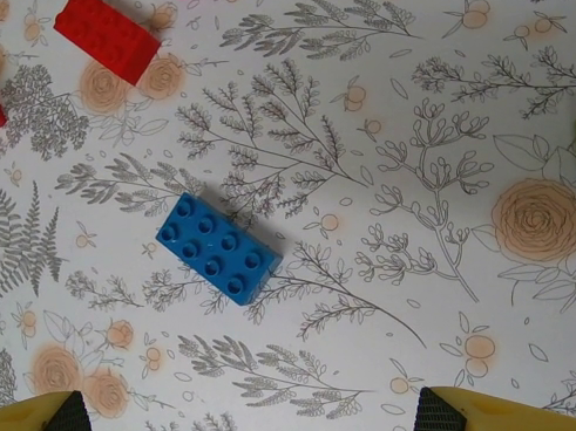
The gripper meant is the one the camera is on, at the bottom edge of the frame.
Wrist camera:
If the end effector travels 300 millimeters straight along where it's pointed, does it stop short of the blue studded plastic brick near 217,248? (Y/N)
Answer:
N
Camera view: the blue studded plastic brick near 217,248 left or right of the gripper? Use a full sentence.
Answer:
With the gripper as reference, the blue studded plastic brick near 217,248 sits to the left.
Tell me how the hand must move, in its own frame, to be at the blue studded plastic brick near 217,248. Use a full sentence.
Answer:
The fingertips will meet the blue studded plastic brick near 217,248 after a gripper-frame move of 16 millimeters left, 37 millimeters down and 150 millimeters forward.
